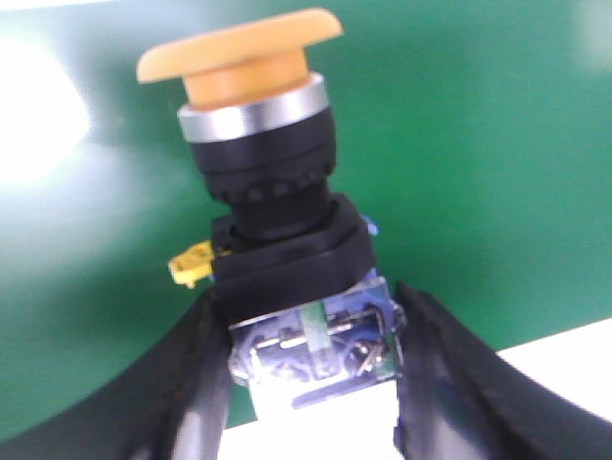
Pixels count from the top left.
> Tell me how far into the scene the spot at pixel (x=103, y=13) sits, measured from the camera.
12.8 cm
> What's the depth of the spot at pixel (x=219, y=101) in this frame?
9.7 cm
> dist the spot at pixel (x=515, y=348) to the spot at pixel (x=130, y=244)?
14.5 cm
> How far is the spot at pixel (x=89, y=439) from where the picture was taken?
6.7 cm
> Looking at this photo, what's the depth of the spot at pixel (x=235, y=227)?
11.7 cm
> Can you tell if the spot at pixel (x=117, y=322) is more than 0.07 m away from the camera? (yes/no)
yes
